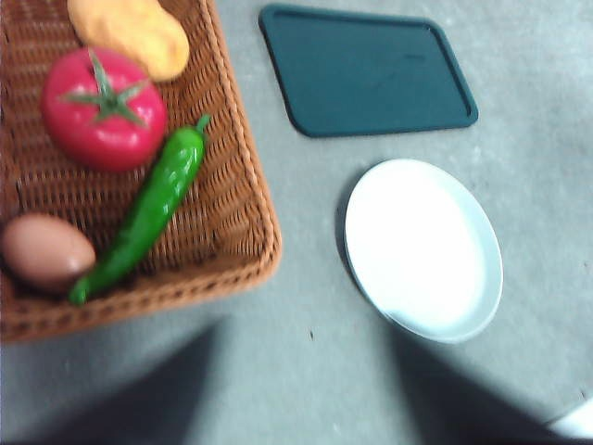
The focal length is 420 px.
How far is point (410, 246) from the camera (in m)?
0.433
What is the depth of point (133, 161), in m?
0.300
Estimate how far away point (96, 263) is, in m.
0.278
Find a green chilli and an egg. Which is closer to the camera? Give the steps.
Green chilli: at (148, 212), depth ≈ 31.0 cm
Egg: at (44, 250), depth ≈ 26.3 cm
Comparison: 26.3 < 31.0
Closer to the camera: egg
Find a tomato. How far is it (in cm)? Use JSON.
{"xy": [102, 110], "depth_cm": 27.8}
